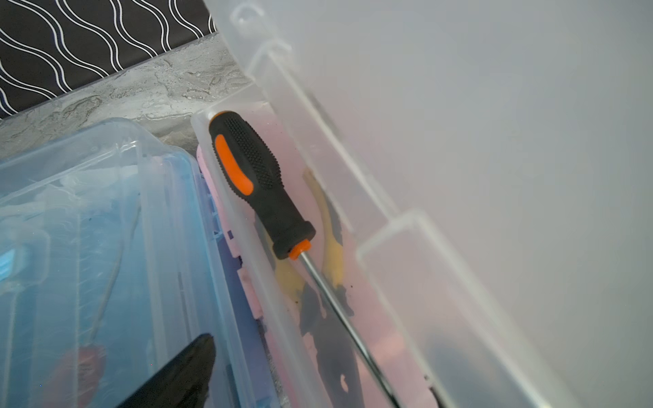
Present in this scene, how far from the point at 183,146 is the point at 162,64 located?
142 millimetres

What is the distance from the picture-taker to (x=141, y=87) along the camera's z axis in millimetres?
315

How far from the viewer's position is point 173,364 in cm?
7.2

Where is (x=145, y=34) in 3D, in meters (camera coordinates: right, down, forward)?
(-0.271, -0.228, 0.351)

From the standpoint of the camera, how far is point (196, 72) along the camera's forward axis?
12.39 inches

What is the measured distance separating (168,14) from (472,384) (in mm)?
502

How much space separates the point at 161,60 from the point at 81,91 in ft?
0.386

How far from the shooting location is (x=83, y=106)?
30.9 centimetres

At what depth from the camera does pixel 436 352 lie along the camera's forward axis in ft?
0.273

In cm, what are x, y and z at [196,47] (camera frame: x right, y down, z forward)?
(-18.2, -19.9, 33.3)

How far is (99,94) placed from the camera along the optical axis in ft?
1.032

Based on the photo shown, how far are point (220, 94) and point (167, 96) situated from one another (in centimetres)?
7.6

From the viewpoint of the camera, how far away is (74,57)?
0.333 m

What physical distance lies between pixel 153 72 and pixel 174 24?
0.096 meters

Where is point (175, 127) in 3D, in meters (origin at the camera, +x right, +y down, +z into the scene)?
(-0.184, -0.077, 0.288)

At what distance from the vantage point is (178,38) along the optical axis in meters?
0.371

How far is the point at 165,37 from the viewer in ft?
1.193

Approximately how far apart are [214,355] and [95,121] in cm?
35.9
